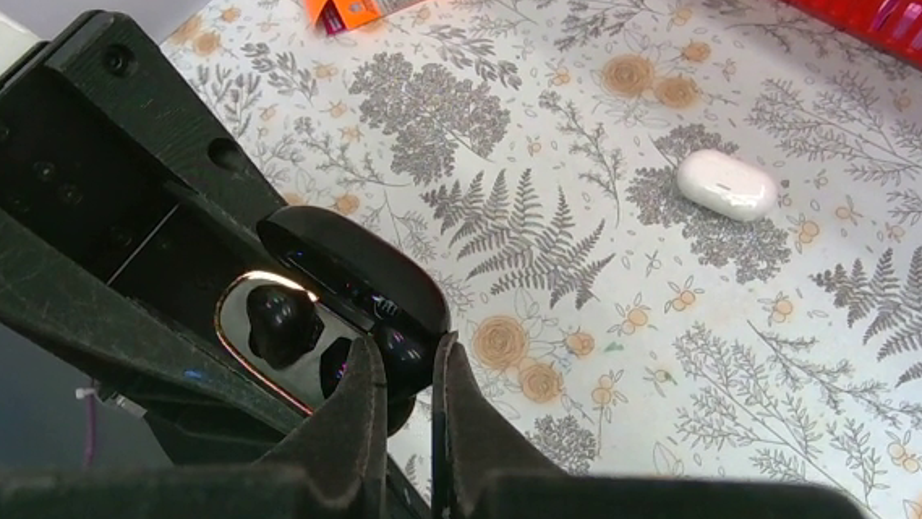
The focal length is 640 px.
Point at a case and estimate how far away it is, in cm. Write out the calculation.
Position in the image: (250, 304)
Endpoints: (294, 403), (376, 238)
Size in the image = sqrt((376 - 294)^2 + (403 - 238)^2) = 184 px
Physical size: about 4.5 cm
Depth = focal length * physical size / size in the image = 640 * 4.5 / 184 = 15.7 cm
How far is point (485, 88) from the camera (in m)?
0.54
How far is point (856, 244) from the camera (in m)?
0.43
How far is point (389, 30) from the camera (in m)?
0.58
